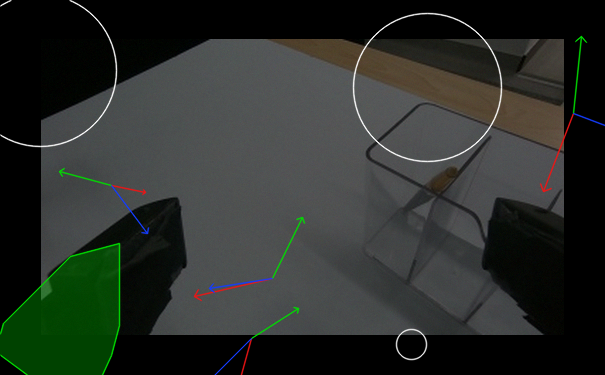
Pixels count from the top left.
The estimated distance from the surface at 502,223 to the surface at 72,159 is 43cm.
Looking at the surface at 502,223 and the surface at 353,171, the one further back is the surface at 353,171.
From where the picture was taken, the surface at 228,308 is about 22cm away.
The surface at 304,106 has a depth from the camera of 37cm.
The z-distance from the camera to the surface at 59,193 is 33cm.
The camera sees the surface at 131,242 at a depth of 7cm.
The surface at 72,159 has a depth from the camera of 36cm.
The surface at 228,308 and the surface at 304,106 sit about 25cm from each other.
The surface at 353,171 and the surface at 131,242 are 25cm apart.
